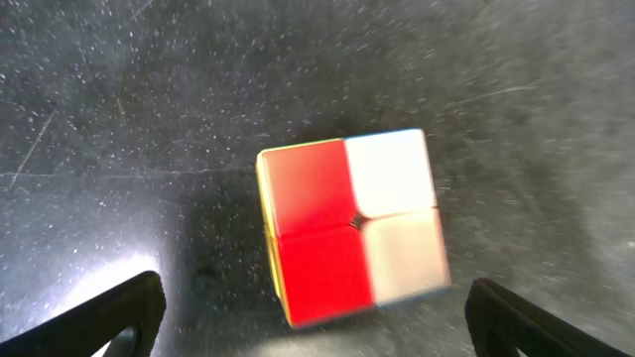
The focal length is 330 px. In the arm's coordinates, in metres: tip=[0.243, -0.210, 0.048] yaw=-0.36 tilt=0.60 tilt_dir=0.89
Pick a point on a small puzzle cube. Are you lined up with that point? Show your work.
Small puzzle cube: pixel (346, 230)
Going straight down, the gripper lands at: (310, 274)
Offset right in the image ≈ 0.012 m
Offset up in the image ≈ 0.014 m
Image right, in the arm's axes = (cos(yaw), sin(yaw)) = (cos(-0.36), sin(-0.36)) = (0.936, -0.352)
Image up, in the arm's axes = (-sin(yaw), cos(yaw)) = (0.352, 0.936)
Move = offset right × image right + offset up × image up = 0.012 × (0.936, -0.352) + 0.014 × (0.352, 0.936) = (0.016, 0.009) m
New position = tip + move = (0.243, -0.210) + (0.016, 0.009) = (0.259, -0.201) m
Distance to move = √(0.016² + 0.009²) = 0.018 m
Lined up (within 0.02 m)? 0.018 < 0.02, so yes
